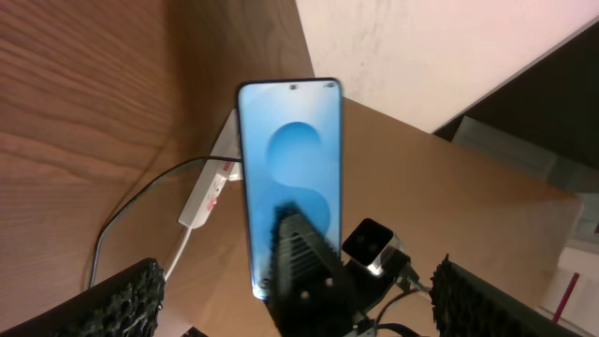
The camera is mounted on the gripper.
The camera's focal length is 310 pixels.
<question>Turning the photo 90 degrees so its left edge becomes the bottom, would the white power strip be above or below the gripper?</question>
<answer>below</answer>
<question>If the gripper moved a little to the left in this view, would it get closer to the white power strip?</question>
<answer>yes</answer>
